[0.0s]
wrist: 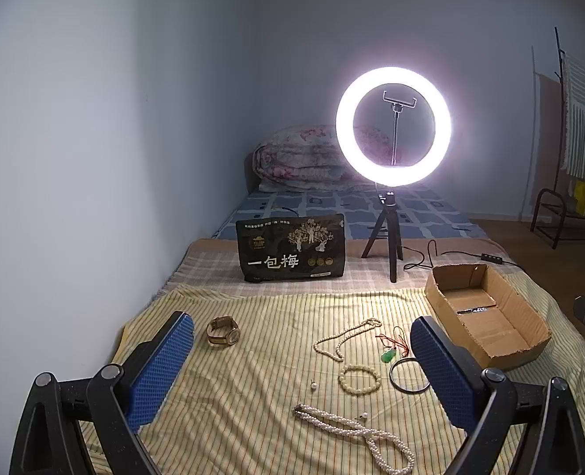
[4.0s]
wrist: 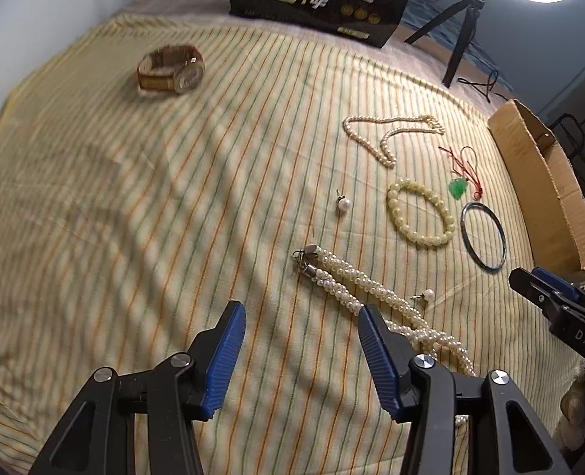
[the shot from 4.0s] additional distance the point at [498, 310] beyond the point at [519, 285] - 1 inch
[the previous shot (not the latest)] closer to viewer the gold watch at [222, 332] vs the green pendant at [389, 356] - the green pendant
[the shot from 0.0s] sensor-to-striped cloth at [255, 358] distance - 16 inches
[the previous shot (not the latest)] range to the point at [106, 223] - 16 inches
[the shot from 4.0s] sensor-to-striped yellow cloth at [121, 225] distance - 6 inches
